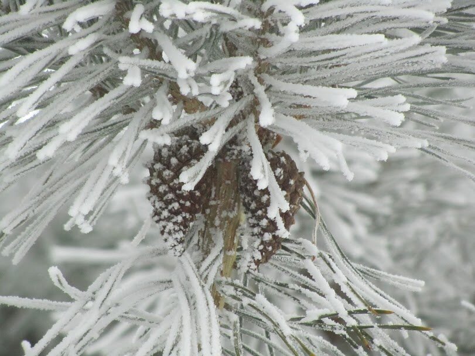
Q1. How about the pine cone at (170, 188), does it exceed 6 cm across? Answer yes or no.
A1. no

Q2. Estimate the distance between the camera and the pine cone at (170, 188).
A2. Around 38.0 cm.

